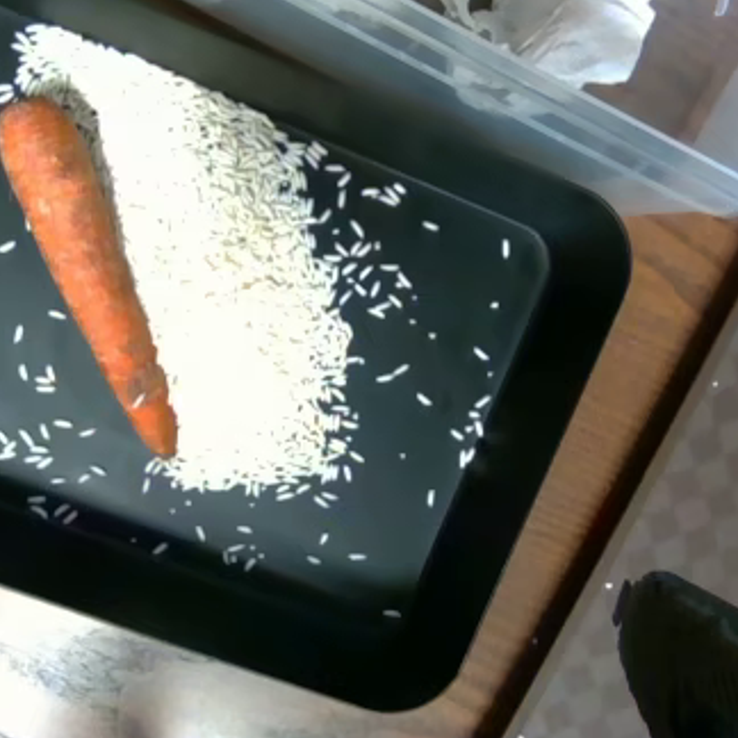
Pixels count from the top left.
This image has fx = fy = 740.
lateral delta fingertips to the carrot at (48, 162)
0.073 m to the left
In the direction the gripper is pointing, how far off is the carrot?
0.168 m
